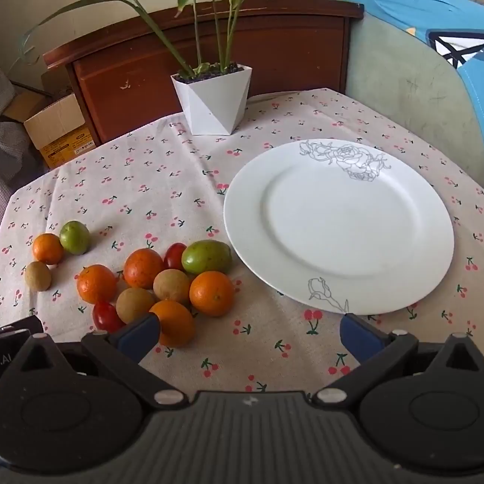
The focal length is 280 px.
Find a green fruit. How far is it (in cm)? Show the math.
Location: (206, 257)
Edge pixels: (181, 259), (231, 254)
Size in pixels = √((231 - 181)² + (259 - 254)²) = 50 px
Real size ≈ 3.6 cm
Distance from the camera = focal length · real size / size in pixels = 280 · 3.6 / 50 = 20.2 cm
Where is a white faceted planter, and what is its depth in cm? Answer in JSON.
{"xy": [213, 101], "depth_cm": 29.3}
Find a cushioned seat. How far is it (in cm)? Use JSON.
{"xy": [440, 86], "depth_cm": 26.4}
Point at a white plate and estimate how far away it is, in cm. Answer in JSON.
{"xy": [339, 227], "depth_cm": 22.0}
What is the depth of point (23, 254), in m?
0.230
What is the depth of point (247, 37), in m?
0.317
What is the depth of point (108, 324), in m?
0.169
